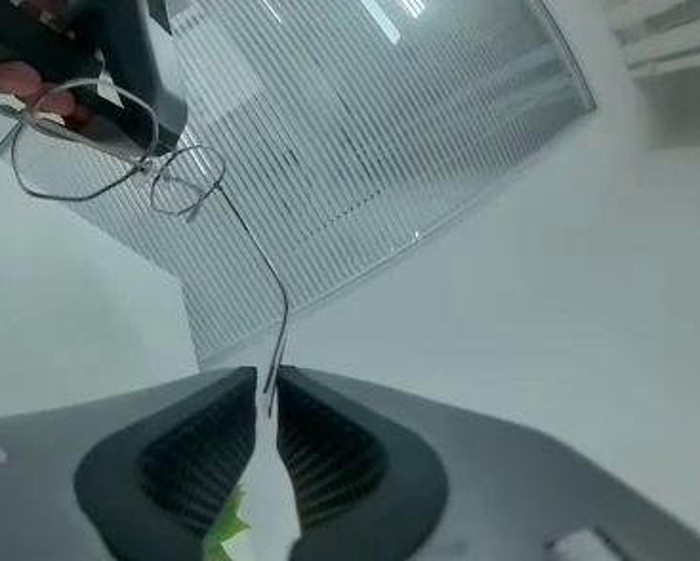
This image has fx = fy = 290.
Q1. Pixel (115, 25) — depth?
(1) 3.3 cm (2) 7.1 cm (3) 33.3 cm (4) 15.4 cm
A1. 2

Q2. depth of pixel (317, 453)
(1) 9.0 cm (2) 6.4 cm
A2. 1

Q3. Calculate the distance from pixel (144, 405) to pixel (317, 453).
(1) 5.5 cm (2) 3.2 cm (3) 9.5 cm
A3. 1

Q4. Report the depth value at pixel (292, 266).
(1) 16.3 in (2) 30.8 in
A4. 2

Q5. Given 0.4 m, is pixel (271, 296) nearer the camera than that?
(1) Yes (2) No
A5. 2

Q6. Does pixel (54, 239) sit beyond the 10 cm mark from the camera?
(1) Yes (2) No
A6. 1

